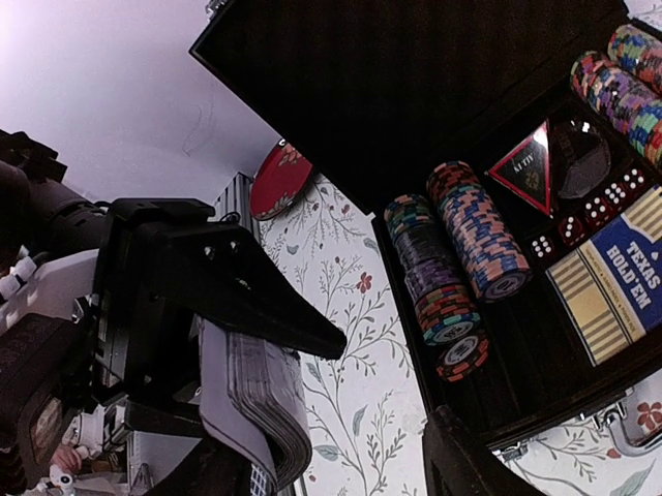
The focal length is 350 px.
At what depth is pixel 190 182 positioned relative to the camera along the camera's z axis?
2.153ft

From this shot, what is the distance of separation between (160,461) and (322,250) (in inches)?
19.02

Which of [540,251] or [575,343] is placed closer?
[575,343]

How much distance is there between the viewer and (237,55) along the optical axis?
23.5 cm

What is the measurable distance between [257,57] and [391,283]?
0.199 m

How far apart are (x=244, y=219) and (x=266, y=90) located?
342 millimetres

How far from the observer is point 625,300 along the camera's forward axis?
14.0cm

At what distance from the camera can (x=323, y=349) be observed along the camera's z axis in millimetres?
128

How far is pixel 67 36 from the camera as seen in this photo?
384 millimetres

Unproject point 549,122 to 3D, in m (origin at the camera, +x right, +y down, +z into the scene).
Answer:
(0.144, -0.082, 0.194)

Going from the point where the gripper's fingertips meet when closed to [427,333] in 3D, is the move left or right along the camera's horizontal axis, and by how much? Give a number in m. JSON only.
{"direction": "right", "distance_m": 0.058}

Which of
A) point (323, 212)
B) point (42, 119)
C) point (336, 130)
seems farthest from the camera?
point (42, 119)

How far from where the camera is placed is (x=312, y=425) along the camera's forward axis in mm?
299

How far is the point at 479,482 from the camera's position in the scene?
56 mm

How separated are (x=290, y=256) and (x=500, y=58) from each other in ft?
1.034

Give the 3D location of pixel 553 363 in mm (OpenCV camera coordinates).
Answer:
(125, 66, 165)

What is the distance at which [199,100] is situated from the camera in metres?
0.543

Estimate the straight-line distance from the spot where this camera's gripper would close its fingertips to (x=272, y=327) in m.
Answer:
0.043

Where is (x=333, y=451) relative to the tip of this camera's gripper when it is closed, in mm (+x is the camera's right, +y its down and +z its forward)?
(-1, 125, 177)

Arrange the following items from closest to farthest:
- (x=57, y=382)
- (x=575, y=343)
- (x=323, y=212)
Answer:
(x=57, y=382) < (x=575, y=343) < (x=323, y=212)

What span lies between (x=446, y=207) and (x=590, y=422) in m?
0.170

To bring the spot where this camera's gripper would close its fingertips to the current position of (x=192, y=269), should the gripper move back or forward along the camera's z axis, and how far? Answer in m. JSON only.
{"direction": "forward", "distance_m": 0.021}

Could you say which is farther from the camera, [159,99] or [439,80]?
[159,99]

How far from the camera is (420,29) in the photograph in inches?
8.62

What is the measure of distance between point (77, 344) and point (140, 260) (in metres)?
0.041

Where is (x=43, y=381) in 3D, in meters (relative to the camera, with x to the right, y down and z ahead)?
(-0.074, 0.035, 0.065)

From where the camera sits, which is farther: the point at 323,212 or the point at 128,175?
the point at 128,175
